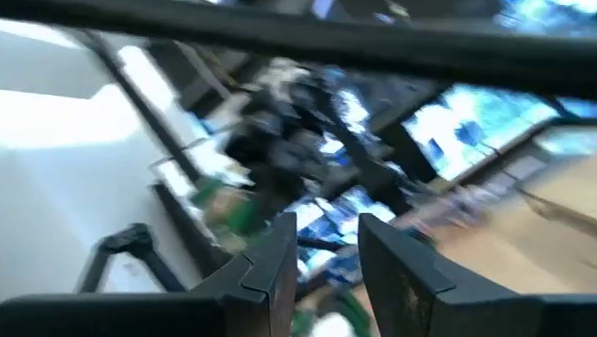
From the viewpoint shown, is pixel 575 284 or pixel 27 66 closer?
pixel 575 284

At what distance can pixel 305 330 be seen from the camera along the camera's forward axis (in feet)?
1.392

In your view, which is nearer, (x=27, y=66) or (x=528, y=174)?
(x=528, y=174)

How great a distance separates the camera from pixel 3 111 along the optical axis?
2.120 metres

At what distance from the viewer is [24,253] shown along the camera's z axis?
192.7 centimetres

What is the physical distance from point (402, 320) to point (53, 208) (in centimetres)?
249.2

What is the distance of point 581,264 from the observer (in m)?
0.350

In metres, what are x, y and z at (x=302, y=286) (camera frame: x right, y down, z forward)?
(0.012, 0.303, 0.829)

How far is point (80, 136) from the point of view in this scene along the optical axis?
94.77 inches

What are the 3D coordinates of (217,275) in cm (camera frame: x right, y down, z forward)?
(-1.6, 2.1, 6.5)

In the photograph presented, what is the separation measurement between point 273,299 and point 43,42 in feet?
9.118

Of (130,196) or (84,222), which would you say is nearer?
(84,222)

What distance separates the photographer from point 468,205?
55.1 centimetres

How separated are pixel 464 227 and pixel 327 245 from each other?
12.42 inches

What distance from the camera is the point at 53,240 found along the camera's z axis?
6.458ft

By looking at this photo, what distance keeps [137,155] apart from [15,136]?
78.7 cm

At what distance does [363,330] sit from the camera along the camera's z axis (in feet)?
1.496

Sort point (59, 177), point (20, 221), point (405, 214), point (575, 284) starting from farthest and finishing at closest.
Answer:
point (59, 177)
point (20, 221)
point (405, 214)
point (575, 284)

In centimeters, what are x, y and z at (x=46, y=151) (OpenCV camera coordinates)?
(-170.5, -11.4, 217.3)

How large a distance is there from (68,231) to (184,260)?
832 millimetres

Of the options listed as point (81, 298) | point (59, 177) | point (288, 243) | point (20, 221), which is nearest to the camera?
point (81, 298)

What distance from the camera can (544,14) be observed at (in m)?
1.917

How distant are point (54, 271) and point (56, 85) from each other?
1359 mm
